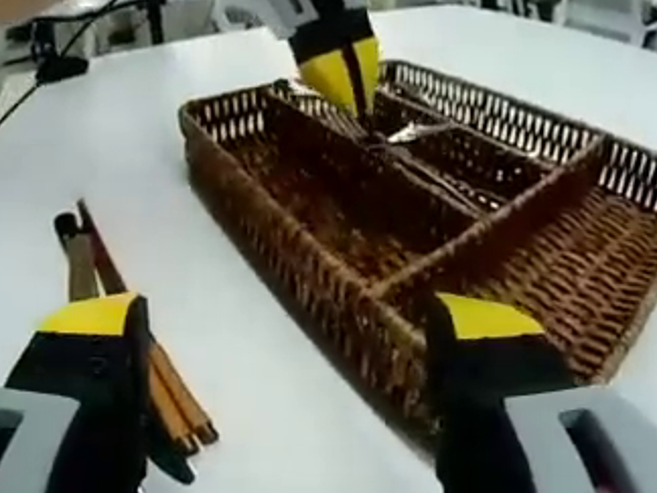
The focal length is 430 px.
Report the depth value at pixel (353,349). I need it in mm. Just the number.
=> 197
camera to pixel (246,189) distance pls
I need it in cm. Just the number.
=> 24.1
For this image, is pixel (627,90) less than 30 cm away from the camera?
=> no
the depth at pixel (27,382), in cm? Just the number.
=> 7.0
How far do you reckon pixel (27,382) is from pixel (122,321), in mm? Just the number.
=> 29
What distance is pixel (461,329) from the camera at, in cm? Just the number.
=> 9.7
